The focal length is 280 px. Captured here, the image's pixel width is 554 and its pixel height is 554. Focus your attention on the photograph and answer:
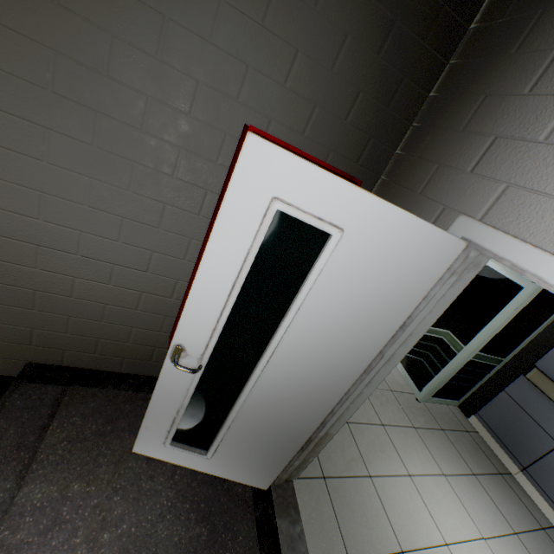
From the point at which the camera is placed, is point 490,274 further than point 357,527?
Yes

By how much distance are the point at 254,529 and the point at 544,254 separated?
2.17 meters

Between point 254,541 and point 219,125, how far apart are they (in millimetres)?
2485

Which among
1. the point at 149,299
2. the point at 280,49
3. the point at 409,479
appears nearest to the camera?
the point at 280,49

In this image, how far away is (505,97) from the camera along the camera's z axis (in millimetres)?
1204

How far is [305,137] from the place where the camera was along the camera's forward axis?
1.61 meters

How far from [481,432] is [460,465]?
37.4 inches

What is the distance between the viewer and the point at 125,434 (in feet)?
6.29

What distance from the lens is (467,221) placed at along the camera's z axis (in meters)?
1.19

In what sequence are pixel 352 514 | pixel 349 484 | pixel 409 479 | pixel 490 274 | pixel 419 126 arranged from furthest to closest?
pixel 490 274
pixel 409 479
pixel 349 484
pixel 352 514
pixel 419 126

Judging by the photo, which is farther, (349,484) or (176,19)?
(349,484)

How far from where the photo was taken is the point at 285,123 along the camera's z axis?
1.55m

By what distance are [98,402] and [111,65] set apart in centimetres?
210

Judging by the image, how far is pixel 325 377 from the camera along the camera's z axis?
149 cm

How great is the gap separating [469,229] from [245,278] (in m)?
0.99

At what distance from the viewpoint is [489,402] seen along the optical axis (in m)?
3.72

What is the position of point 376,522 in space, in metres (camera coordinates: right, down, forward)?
(0.77, 1.91, 2.15)

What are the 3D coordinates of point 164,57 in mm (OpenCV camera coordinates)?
(-526, -1030, 1300)

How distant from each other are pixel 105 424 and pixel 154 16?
2367 mm

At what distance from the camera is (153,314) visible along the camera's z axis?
6.71 ft

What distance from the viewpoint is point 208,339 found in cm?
141

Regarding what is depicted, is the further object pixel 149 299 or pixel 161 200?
pixel 149 299

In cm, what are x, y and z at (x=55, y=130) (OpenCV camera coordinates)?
(-109, -72, 136)
